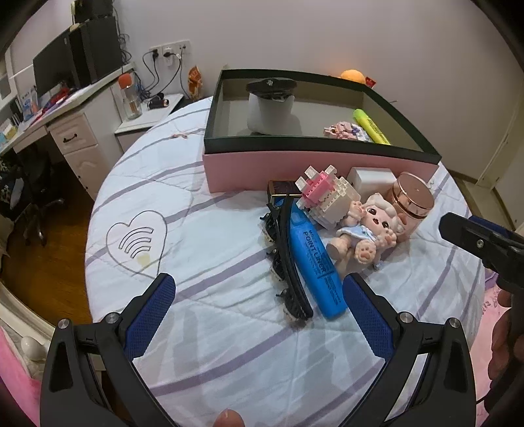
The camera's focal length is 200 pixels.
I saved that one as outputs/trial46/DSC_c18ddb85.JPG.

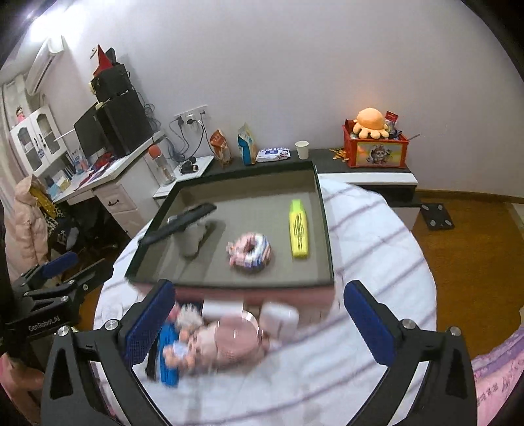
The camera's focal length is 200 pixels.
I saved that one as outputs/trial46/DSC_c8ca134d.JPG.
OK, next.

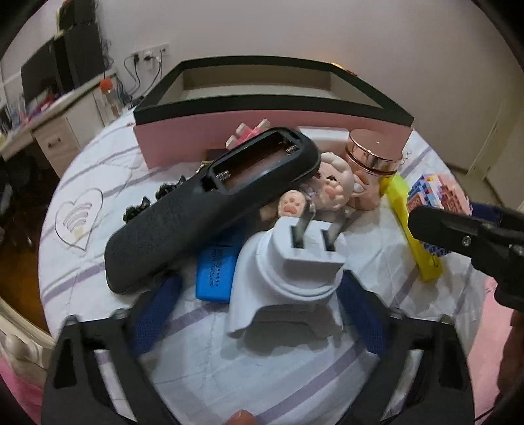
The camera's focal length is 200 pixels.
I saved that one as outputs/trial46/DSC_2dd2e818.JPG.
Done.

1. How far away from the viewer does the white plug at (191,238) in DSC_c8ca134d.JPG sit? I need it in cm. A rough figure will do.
Roughly 30 cm.
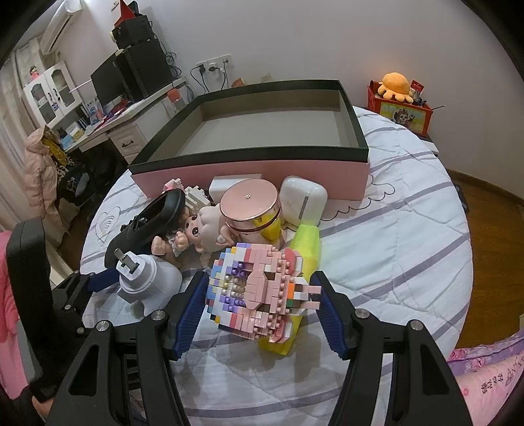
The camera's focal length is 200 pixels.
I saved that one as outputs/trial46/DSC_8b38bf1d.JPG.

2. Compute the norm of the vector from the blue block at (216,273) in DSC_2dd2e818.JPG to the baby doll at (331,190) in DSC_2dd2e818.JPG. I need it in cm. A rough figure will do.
~8 cm
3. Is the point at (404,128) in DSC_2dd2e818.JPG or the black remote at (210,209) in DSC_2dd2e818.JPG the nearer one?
The black remote at (210,209) in DSC_2dd2e818.JPG sits closer.
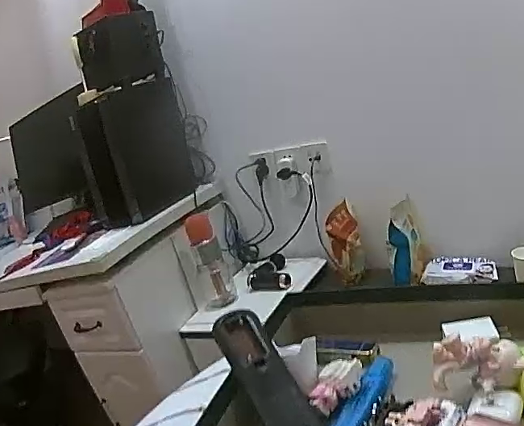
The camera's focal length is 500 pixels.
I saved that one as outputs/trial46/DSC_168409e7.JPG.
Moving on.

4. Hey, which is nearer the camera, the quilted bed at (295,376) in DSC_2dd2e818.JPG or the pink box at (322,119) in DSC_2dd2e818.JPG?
The quilted bed is nearer.
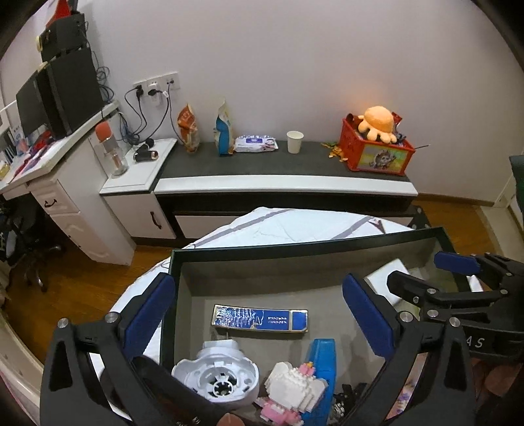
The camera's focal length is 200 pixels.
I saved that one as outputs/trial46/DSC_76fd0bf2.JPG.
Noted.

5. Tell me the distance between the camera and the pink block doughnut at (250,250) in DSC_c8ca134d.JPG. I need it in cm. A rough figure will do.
Its depth is about 27 cm.
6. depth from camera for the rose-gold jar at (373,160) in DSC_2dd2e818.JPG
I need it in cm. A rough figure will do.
12 cm or so.
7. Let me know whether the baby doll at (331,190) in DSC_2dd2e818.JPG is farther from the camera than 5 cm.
yes
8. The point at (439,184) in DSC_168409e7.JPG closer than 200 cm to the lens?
yes
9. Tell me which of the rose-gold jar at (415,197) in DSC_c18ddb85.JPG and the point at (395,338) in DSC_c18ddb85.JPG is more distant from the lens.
The rose-gold jar at (415,197) in DSC_c18ddb85.JPG.
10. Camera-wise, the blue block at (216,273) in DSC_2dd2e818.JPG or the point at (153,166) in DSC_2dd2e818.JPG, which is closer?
Looks like the blue block at (216,273) in DSC_2dd2e818.JPG.
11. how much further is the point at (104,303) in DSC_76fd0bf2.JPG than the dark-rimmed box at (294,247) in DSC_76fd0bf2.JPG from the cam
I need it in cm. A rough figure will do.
It's 64 cm deeper.
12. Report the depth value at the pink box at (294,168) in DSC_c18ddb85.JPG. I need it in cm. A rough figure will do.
Roughly 17 cm.
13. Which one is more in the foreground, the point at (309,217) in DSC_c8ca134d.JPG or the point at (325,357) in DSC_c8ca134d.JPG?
The point at (325,357) in DSC_c8ca134d.JPG is closest.
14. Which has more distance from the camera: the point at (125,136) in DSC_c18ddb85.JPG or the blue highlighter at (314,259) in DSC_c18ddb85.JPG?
The point at (125,136) in DSC_c18ddb85.JPG is more distant.
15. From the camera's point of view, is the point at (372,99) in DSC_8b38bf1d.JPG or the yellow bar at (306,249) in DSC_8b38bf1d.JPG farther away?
That's the point at (372,99) in DSC_8b38bf1d.JPG.
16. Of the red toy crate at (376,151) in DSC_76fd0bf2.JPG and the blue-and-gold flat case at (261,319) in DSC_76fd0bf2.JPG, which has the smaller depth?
The blue-and-gold flat case sits closer.
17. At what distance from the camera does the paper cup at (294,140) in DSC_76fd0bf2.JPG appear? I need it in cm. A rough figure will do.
Looks like 83 cm.
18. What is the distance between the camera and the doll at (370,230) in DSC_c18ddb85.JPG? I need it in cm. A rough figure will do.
I'd estimate 14 cm.
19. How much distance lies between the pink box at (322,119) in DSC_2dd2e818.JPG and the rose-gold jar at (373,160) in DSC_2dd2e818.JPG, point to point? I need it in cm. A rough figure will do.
It comes to 6 cm.
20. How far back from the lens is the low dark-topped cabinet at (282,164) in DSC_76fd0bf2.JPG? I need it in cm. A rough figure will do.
About 83 cm.
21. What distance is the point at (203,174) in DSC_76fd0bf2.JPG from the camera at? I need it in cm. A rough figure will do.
Somewhere near 79 cm.
